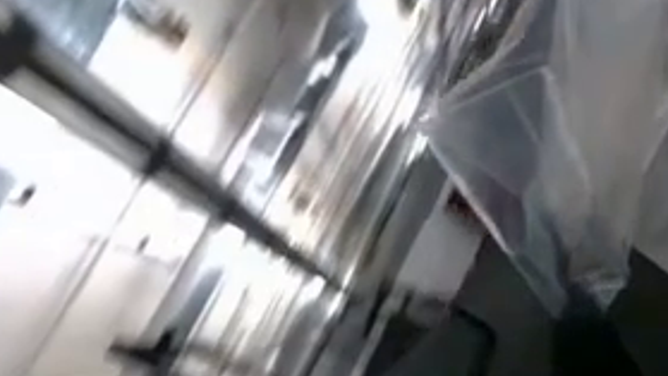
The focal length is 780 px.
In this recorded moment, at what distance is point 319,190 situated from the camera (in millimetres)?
5187

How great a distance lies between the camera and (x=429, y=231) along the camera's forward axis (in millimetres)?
4635

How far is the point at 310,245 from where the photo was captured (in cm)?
520.6

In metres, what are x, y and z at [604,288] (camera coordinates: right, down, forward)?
(0.027, 0.010, 0.076)

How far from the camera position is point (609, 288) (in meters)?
0.075

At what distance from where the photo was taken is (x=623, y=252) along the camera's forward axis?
0.081m

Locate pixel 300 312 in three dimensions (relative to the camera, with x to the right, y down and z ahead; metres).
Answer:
(-0.185, 0.769, 5.083)

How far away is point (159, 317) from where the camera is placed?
190.21 inches

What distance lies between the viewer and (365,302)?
15.781 ft

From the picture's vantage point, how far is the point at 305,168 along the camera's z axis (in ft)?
16.773

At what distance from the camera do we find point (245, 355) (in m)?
5.028
